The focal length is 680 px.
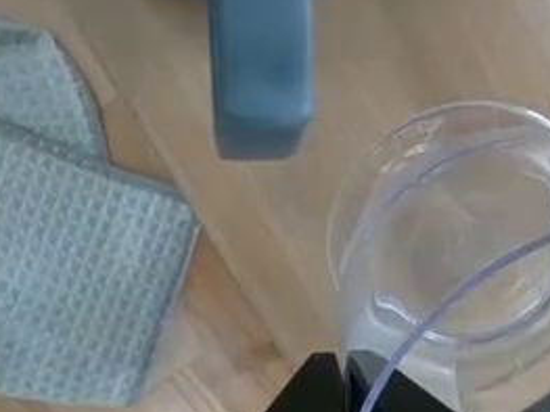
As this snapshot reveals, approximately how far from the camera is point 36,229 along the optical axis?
1.001 ft

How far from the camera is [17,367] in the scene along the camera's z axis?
0.302 meters

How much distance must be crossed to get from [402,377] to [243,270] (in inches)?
9.24

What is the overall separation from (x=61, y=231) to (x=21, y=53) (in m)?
0.078

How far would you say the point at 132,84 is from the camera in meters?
0.317

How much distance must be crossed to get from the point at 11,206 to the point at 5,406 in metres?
0.096

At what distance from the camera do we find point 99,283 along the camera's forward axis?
0.309 metres

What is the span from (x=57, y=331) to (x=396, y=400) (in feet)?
0.811

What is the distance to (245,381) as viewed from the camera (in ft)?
1.071

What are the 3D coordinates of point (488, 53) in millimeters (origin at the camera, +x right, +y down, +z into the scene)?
(104, -74, 335)

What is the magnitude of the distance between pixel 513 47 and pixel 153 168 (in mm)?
184

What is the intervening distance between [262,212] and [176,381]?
0.300 ft

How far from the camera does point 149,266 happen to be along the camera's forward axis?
1.027 feet

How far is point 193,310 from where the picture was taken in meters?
0.322

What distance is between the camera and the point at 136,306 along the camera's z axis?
1.012ft

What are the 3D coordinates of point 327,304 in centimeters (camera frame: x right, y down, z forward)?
(2.6, 4.8, 32.9)

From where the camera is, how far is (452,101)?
0.332m

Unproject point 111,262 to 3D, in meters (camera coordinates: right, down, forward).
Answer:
(-0.074, 0.026, 0.310)
